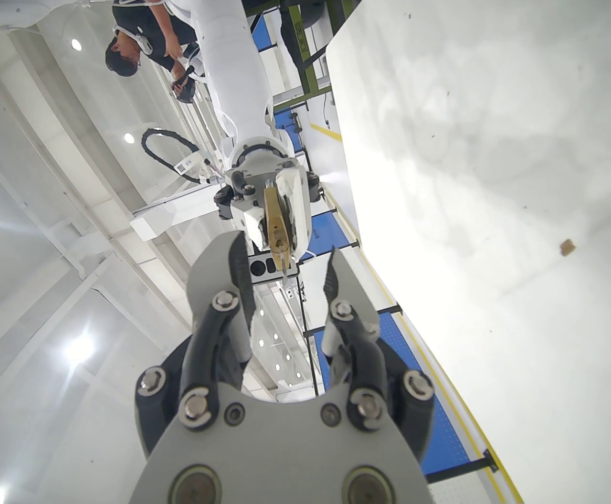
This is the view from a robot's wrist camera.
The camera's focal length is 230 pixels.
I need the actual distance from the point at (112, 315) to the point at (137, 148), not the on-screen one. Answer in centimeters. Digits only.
273.4
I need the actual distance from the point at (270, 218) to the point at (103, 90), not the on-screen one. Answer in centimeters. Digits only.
484.3
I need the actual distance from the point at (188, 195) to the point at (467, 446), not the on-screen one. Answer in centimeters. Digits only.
430.3
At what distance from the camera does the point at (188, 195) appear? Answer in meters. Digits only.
3.654
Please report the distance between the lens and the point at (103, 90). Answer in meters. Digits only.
3.210
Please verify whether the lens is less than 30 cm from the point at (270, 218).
Yep
